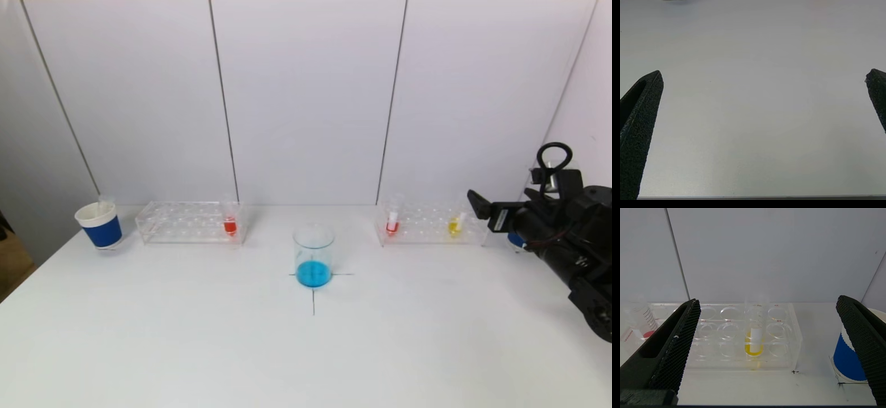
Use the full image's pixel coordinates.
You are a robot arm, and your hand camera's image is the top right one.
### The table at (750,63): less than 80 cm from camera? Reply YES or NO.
YES.

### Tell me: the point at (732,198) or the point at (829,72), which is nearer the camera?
point at (732,198)

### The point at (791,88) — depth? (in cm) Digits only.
30.5

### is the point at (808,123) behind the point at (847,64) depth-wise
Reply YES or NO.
NO.

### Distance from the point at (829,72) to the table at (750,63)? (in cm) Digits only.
10.2

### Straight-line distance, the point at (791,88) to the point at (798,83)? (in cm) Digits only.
1.2

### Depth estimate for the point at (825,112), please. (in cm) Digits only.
27.8

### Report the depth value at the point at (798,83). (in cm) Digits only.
31.1

